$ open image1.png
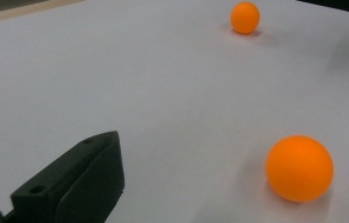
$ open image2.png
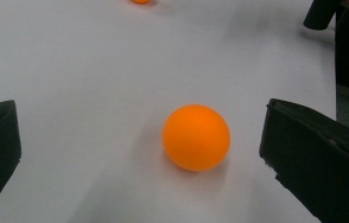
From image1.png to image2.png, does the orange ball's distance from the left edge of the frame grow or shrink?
shrink
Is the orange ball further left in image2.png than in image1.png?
yes
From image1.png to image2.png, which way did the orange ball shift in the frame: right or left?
left
